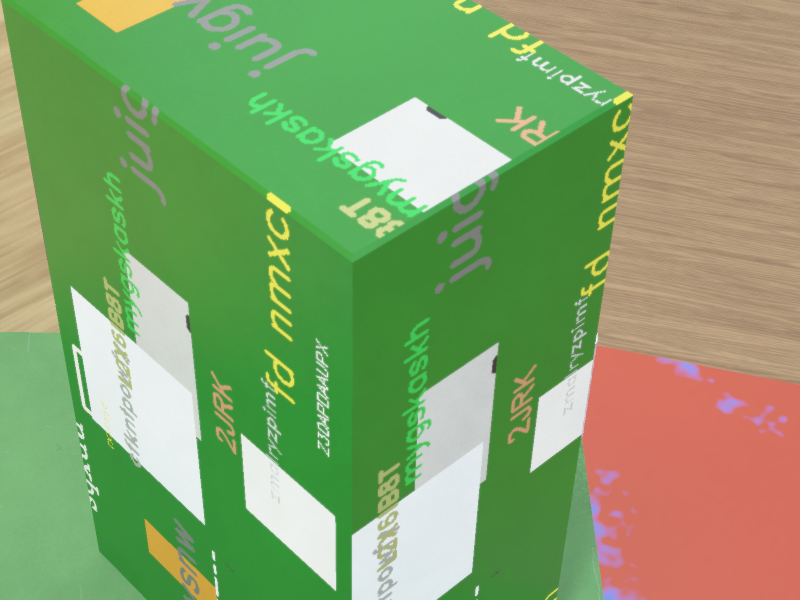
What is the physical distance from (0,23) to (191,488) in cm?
19.9

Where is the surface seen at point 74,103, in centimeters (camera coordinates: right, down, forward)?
(-5.9, -3.6, 28.5)

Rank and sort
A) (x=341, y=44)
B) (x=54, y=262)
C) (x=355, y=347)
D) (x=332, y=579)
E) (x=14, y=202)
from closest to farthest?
(x=355, y=347)
(x=341, y=44)
(x=332, y=579)
(x=54, y=262)
(x=14, y=202)

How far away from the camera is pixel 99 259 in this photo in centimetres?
31.1

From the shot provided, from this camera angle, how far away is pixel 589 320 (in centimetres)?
30.5

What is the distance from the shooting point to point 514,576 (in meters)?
0.346

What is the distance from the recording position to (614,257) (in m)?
1.923

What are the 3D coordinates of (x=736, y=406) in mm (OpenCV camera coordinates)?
(167, 53, 778)

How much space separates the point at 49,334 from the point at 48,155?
0.162m

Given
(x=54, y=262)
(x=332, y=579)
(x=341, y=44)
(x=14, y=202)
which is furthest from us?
(x=14, y=202)

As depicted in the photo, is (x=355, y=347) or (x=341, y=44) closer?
(x=355, y=347)

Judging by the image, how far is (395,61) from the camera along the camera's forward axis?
27.5cm

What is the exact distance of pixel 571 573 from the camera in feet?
1.314

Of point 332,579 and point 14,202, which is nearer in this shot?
point 332,579

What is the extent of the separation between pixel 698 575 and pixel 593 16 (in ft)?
5.595

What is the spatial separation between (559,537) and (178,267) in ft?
0.386

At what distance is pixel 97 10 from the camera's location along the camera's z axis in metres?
0.285

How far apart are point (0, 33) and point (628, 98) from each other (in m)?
0.261

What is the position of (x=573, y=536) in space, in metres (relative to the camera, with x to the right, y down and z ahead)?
(0.045, 0.062, 0.409)

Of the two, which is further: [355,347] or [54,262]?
[54,262]

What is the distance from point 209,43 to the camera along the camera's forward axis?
0.278m

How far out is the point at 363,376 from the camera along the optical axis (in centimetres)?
25.7

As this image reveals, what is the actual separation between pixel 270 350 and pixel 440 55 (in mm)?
60
